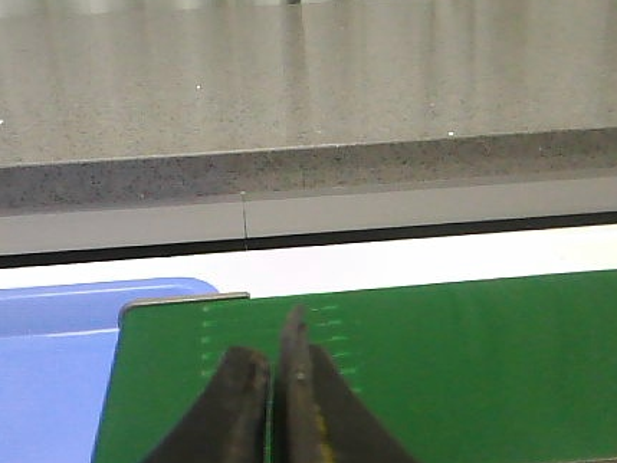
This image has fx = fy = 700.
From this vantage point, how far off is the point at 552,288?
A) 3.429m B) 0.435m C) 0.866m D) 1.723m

B)

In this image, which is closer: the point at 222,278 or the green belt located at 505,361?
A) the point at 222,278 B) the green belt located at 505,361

B)

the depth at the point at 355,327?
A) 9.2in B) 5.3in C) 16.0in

C)

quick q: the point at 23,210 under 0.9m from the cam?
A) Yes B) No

A)

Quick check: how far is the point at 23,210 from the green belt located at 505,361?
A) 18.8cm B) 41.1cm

B)

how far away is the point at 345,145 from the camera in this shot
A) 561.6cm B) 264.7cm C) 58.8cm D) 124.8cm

C)

